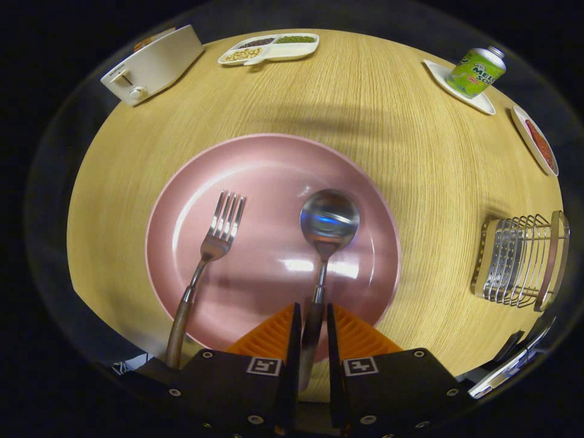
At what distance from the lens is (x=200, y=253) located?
0.543ft

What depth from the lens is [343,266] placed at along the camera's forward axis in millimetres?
155

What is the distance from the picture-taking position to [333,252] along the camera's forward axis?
14.8 centimetres

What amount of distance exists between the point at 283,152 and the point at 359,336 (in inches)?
6.39

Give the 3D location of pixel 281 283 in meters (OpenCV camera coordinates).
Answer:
(-0.010, 0.063, 0.162)

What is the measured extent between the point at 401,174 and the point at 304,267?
0.439 feet

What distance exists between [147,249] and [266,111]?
0.662 feet

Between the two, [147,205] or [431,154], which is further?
[147,205]

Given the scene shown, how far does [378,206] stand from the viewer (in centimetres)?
13.7

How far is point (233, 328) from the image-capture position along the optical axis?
0.16 meters

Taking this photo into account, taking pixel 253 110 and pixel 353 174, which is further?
pixel 253 110

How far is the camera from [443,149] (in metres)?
0.16

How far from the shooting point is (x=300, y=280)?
6.31 inches

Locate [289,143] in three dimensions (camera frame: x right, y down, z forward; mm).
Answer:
(-4, -69, 149)

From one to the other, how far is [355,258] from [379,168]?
0.324ft

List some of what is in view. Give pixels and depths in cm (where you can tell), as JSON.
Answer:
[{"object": "wire cutlery holder", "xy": [520, 261]}, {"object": "round pink plate", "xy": [261, 170], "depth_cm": 17.1}]

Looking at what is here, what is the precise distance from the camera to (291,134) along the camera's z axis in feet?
0.61

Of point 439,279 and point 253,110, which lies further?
point 253,110
